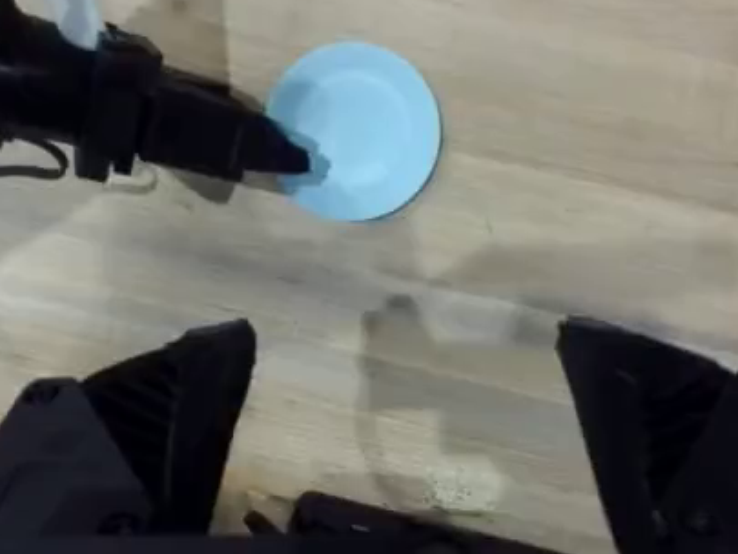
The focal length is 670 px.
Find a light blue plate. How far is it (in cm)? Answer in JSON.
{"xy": [350, 101], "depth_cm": 43.1}
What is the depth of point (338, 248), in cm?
44.1
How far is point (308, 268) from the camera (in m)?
0.443
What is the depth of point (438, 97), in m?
0.432
